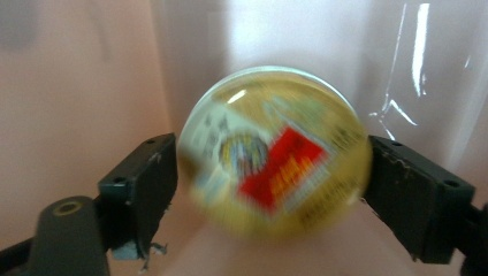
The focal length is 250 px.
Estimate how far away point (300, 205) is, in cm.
8.7
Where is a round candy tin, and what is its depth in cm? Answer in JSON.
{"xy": [275, 146], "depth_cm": 8.1}
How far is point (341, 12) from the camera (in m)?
0.101
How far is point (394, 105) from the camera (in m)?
0.113
